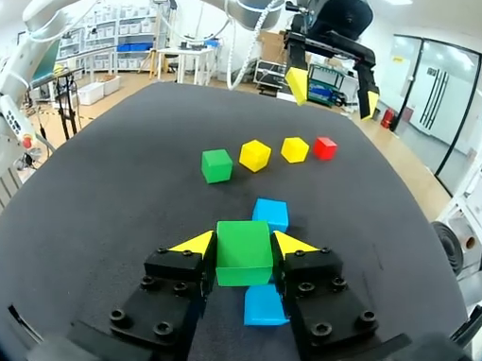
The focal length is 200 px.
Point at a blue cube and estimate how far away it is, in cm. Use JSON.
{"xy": [270, 211], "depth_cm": 18.9}
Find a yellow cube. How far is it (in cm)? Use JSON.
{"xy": [254, 156], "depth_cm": 27.5}
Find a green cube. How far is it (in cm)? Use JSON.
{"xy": [243, 241], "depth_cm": 9.8}
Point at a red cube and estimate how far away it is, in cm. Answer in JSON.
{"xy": [325, 148], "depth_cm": 33.9}
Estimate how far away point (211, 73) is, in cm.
341.3
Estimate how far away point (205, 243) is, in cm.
8.5
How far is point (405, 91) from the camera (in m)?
3.24
